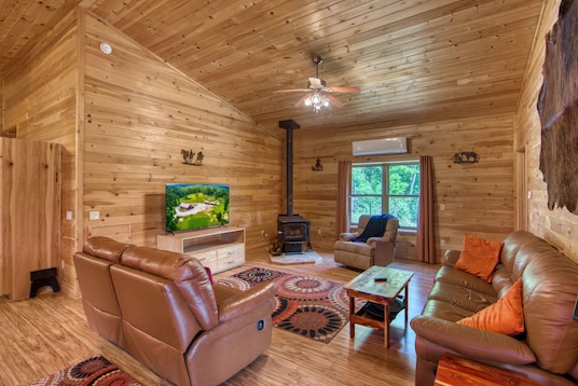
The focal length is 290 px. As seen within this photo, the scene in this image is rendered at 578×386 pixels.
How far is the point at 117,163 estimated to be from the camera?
13.7 ft

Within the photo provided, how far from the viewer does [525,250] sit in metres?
2.49

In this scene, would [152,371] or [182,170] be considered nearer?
[152,371]

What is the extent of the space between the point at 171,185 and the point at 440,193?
189 inches

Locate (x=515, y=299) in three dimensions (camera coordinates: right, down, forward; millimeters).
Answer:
(1405, 655, 1770)

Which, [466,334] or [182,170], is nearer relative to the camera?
[466,334]

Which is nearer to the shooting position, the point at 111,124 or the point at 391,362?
the point at 391,362

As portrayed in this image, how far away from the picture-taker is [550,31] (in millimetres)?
2387

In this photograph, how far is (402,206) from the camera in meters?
6.04

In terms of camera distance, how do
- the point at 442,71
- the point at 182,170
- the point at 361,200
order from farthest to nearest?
the point at 361,200 > the point at 182,170 > the point at 442,71

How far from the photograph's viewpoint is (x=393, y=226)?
17.6ft

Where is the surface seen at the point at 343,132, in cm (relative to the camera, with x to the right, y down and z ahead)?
(123, -137, 648)

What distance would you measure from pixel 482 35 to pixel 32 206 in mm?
5936

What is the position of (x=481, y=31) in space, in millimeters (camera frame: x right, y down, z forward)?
(2197, -1840, 3211)

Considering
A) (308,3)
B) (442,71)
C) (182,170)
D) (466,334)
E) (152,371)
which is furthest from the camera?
(182,170)

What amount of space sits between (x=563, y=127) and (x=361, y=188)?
14.9 ft

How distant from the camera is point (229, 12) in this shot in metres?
3.56

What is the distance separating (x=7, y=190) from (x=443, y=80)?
600cm

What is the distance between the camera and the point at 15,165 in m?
3.74

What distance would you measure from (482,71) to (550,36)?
162cm

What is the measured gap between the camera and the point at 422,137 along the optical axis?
18.3 ft

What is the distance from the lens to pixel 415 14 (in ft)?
10.2

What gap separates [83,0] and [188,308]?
3978 millimetres
